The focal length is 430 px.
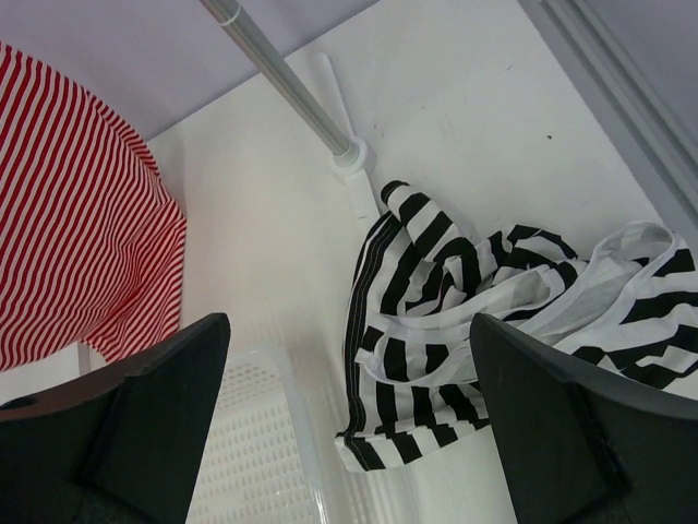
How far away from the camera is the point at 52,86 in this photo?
46.0cm

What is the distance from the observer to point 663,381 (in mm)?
349

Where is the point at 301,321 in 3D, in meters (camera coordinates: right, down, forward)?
(-0.064, 0.067, 0.525)

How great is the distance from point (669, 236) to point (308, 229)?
1.260 ft

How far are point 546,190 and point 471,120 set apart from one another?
12.9 cm

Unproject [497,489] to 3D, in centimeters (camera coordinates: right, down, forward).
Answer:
(13.5, 20.8, 39.6)

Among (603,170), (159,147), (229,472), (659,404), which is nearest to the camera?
(659,404)

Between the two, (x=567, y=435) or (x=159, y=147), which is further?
(x=159, y=147)

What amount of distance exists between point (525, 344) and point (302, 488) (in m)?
0.430

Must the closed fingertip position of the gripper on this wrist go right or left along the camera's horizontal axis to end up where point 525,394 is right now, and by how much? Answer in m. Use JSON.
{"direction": "right", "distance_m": 0.044}

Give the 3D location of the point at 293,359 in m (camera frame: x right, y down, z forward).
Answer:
(-0.072, 0.112, 0.514)

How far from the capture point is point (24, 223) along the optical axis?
45.1 cm

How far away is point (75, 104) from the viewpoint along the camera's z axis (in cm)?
48.1

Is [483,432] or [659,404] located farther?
[483,432]

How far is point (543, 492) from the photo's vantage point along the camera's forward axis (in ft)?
0.310

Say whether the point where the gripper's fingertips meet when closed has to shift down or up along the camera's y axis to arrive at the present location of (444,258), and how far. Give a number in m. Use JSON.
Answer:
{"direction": "up", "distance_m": 0.028}

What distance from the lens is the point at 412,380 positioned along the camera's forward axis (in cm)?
35.8

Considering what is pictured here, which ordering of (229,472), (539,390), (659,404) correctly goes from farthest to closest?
1. (229,472)
2. (539,390)
3. (659,404)

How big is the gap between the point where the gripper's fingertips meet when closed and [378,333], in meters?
0.223

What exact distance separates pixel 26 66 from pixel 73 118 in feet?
0.200

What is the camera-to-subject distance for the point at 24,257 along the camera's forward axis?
0.458 meters

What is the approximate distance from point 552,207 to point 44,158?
0.549m

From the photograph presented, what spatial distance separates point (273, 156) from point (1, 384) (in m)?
0.591

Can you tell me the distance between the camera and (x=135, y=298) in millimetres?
634

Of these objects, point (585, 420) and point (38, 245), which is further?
point (38, 245)

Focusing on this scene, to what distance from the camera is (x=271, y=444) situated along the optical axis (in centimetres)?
49.1

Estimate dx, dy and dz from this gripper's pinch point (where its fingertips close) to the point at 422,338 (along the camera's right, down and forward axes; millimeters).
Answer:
(63, 45, 230)
